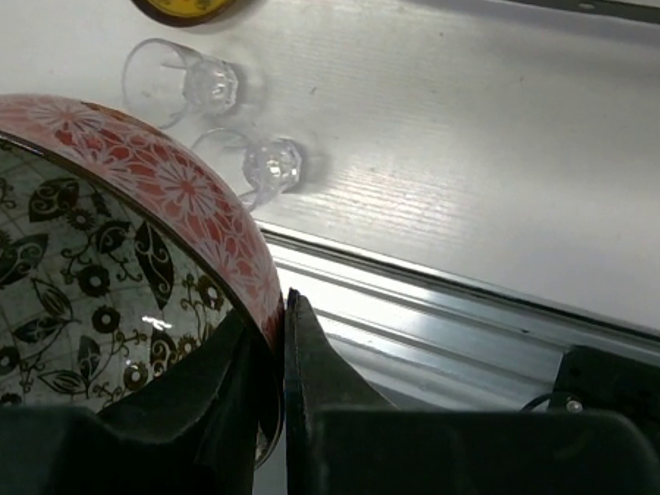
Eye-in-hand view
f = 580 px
Q1. From the camera's point of view, is pixel column 115, row 303 or pixel column 371, row 201 farther away?
A1. That's pixel column 371, row 201.

Q2. Compared with pixel column 534, row 127, is the small dark-and-white patterned bowl at column 35, row 256 closer to the camera? (Y/N)
A2. Y.

Q3. What's the camera's distance to pixel column 106, row 397 (millimetres)?
A3. 170 mm or so.

Q4. What distance separates pixel column 361, row 473 from the camera (millimetres)?
A4. That's 32 mm.

Q5. Find the distance between pixel column 553, row 5 and the camera. Measure in millimetres.
A5. Around 338 mm.

Q6. Find out if pixel column 251, row 416 is farther than 55 mm from the camera
(Y/N)
A6. Y.

Q7. How much distance lies between the small dark-and-white patterned bowl at column 35, row 256 and pixel column 534, row 127, point to point (millimetres)?
A7. I get 312 mm.

